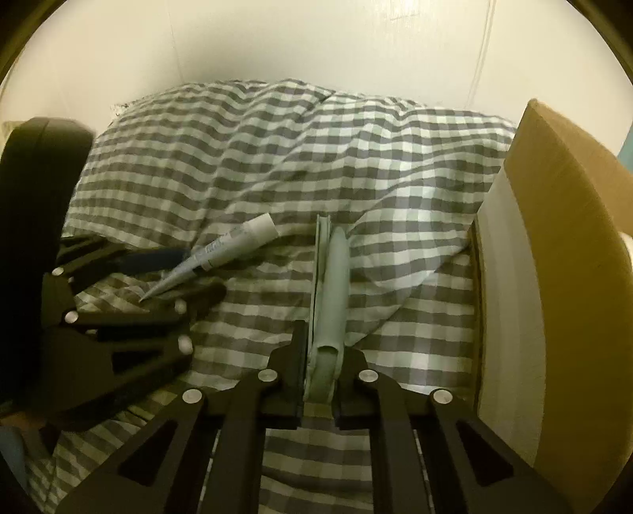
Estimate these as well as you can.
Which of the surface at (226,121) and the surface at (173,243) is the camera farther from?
the surface at (226,121)
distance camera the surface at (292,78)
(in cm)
27.2 cm
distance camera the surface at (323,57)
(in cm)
23.9 cm
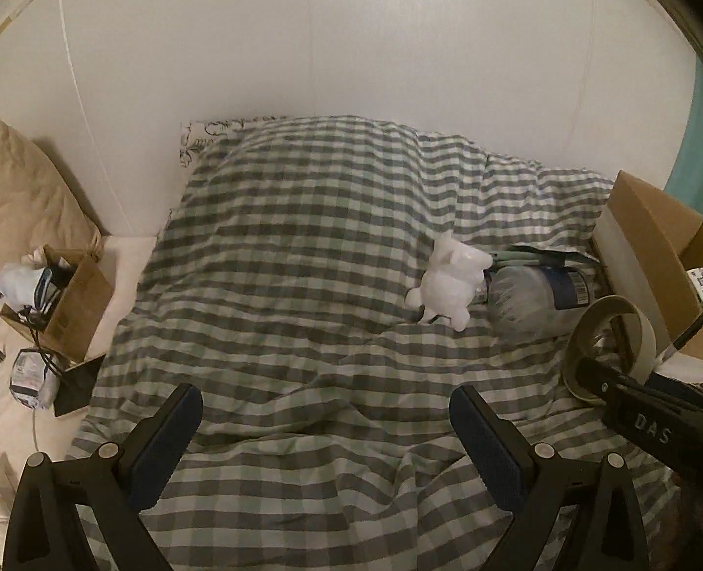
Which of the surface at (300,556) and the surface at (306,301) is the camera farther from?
the surface at (306,301)
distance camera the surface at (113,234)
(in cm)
47.8 cm
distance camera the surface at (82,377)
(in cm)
29.3 cm
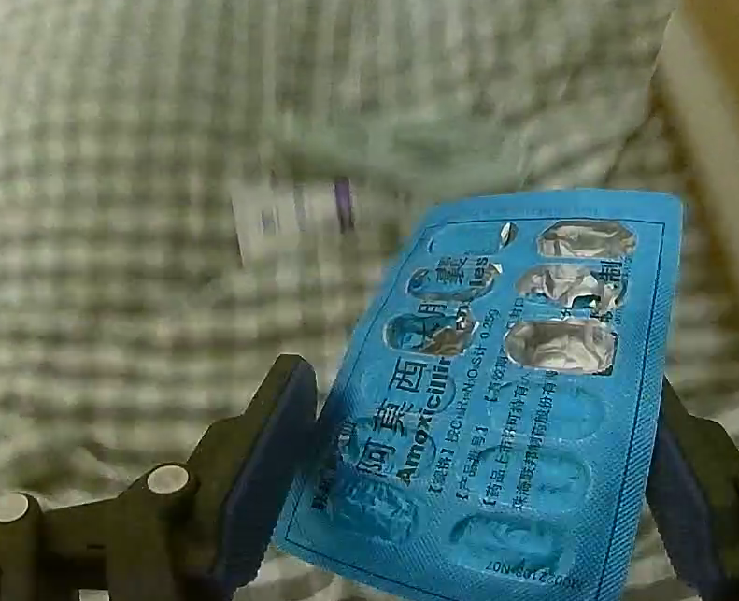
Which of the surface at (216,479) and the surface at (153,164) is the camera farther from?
the surface at (153,164)
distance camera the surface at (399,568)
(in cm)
9.3 cm
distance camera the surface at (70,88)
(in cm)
27.2 cm
